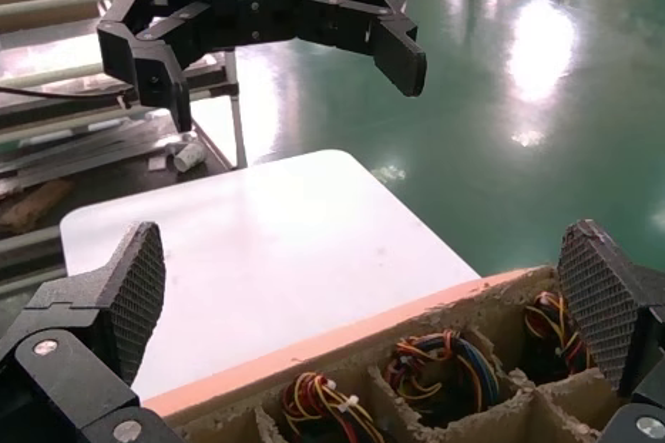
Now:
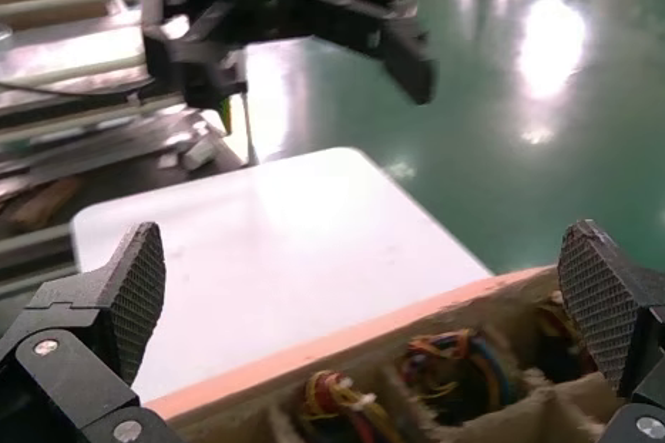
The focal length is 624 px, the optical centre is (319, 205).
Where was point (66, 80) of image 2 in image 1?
[54, 82]
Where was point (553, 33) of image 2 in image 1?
[542, 36]
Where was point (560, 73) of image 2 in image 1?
[549, 76]
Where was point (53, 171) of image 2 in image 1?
[41, 174]
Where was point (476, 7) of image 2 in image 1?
[466, 10]
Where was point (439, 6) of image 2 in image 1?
[429, 9]
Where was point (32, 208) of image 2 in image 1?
[20, 211]
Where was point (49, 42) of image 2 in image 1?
[37, 43]
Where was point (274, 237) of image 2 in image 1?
[262, 239]
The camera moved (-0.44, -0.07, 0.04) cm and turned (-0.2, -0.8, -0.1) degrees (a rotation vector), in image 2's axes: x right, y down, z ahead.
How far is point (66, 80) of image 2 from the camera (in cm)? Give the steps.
Same point in image 1: (54, 82)
Lens distortion: small
With the camera's turn undone = (54, 82) rotated by (0.2, 0.8, 0.1) degrees = (64, 80)
Disparity in x = 64 - 66 = -2 px, too small to triangulate
Estimated depth ≈ 143.7 cm
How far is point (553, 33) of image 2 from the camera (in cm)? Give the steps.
Same point in image 1: (542, 36)
Lens distortion: small
With the camera's turn undone = (542, 36) rotated by (0.2, 0.8, 0.1) degrees = (552, 33)
Disparity in x = 552 - 553 = -1 px, too small to triangulate
Estimated depth ≈ 381.4 cm
